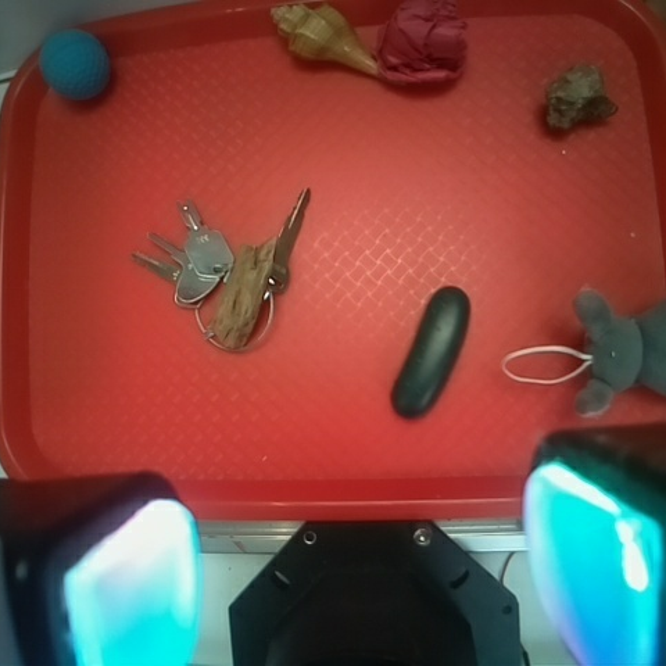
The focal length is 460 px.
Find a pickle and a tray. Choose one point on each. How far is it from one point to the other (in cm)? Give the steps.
Pickle: at (432, 353), depth: about 23.6 cm
Tray: at (361, 444), depth: about 25.0 cm
Offset in the image plane: about 6.2 cm
Depth offset = 25.0 - 23.6 = 1.4 cm
Total distance = sqrt(offset in the image plane^2 + depth offset^2) = sqrt(6.2^2 + 1.4^2) = 6.4 cm
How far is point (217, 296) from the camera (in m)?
0.257
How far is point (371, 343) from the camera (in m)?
0.252
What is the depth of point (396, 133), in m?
0.259
